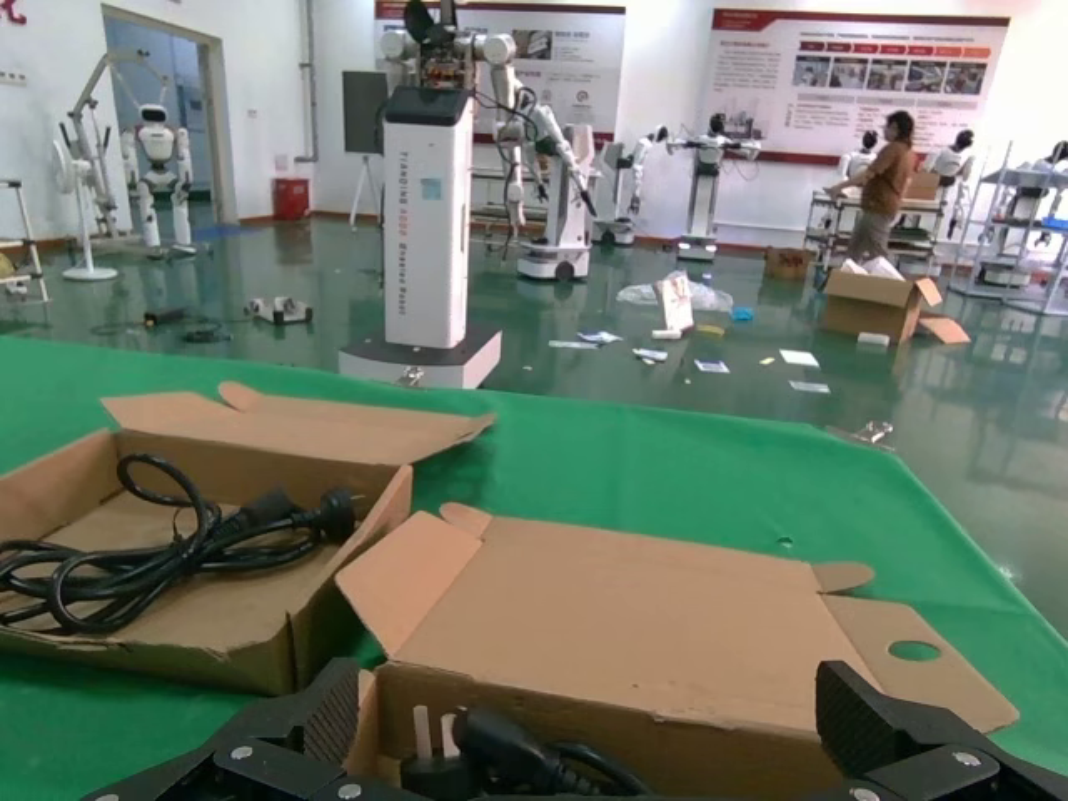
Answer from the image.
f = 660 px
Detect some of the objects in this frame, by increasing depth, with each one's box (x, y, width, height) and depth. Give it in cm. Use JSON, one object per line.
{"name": "black power cable", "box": [452, 708, 200, 88], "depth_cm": 25.3}
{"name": "open cardboard box", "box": [0, 382, 492, 312], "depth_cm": 31.4}
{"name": "open cardboard box", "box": [335, 504, 681, 295], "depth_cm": 31.9}
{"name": "black power cable", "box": [0, 454, 355, 180], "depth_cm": 36.5}
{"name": "white humanoid robot", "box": [339, 0, 235, 389], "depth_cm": 265.1}
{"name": "open cardboard box", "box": [821, 270, 149, 74], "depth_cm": 438.5}
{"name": "white plastic bag", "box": [616, 270, 118, 44], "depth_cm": 506.5}
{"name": "white humanoid robot", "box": [120, 103, 77, 156], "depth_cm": 515.4}
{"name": "white wheeled robot", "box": [517, 105, 79, 175], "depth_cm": 552.5}
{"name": "white humanoid robot", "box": [923, 130, 52, 109], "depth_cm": 569.6}
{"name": "red and white poster", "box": [704, 8, 306, 156], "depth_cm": 603.2}
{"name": "open cardboard box", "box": [764, 247, 52, 33], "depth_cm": 626.0}
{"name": "red and white poster", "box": [374, 0, 252, 140], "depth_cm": 627.8}
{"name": "white humanoid robot", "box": [666, 113, 95, 149], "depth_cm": 653.9}
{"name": "white humanoid robot", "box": [594, 125, 75, 122], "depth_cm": 665.6}
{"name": "red bin", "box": [274, 179, 35, 41], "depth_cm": 666.0}

